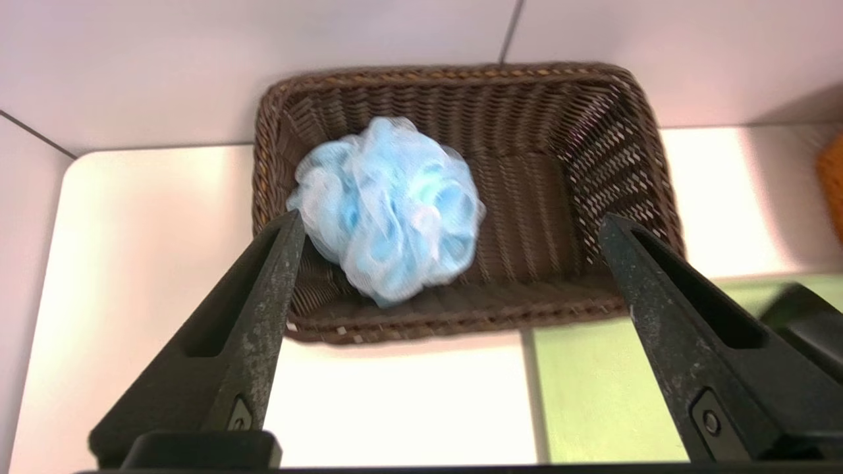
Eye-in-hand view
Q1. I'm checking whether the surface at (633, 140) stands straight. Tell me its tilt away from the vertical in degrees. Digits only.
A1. 12

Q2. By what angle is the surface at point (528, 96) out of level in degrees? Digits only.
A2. 87

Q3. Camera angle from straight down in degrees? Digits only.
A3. 18

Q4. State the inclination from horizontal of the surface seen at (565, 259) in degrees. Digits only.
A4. 6

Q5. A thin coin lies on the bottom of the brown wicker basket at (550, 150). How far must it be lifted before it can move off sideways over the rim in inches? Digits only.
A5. 4.0

